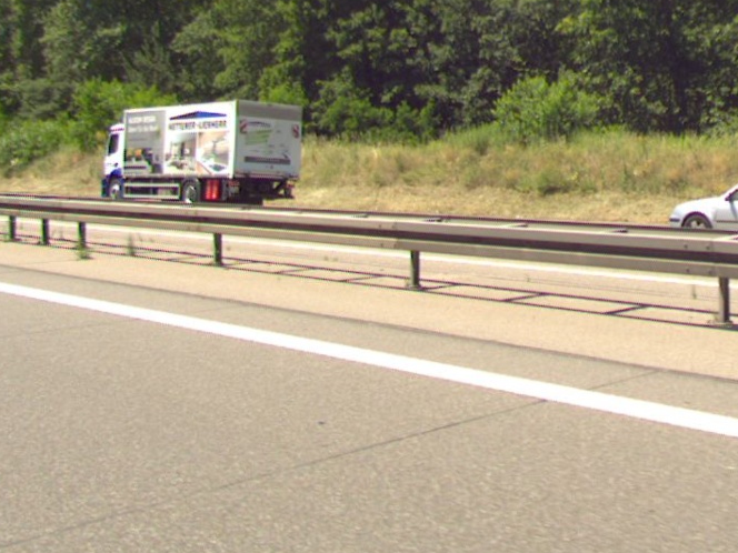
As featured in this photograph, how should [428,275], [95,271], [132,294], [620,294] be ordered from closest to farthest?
1. [620,294]
2. [132,294]
3. [428,275]
4. [95,271]

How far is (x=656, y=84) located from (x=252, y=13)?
3469 centimetres

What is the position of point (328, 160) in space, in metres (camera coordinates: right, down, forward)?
(-1.27, -3.68, 36.80)

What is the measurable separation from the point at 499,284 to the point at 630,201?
77.0ft

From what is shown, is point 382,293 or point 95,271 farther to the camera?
point 95,271

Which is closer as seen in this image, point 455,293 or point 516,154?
point 455,293

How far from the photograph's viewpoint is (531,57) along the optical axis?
5837cm

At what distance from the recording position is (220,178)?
123 ft

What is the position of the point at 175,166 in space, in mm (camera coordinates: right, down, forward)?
(-6512, -3793, 39981)

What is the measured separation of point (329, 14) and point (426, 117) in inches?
394

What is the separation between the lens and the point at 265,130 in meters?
35.6

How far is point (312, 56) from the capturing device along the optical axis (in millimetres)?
70318

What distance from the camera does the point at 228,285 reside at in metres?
12.9

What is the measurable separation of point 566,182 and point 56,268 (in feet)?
79.8

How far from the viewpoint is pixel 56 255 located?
59.0 feet

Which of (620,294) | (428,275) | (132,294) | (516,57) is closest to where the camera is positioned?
(620,294)

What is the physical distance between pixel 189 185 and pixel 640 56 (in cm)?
2157

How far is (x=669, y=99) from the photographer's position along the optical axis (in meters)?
50.7

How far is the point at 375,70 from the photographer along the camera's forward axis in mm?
62399

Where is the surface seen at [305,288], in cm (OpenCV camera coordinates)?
(-66, 11, 1264)

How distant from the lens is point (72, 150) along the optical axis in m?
72.6

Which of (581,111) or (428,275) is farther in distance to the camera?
(581,111)

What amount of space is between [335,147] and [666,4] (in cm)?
2453
